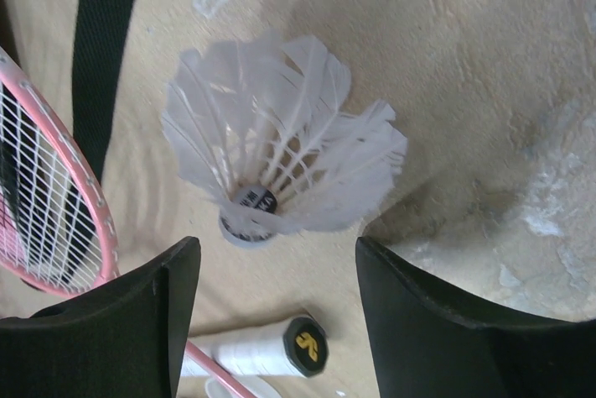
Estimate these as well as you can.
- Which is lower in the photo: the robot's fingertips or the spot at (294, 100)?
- The robot's fingertips.
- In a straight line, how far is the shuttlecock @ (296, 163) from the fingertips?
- Approx. 3 centimetres.
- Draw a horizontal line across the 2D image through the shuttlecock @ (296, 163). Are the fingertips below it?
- Yes.
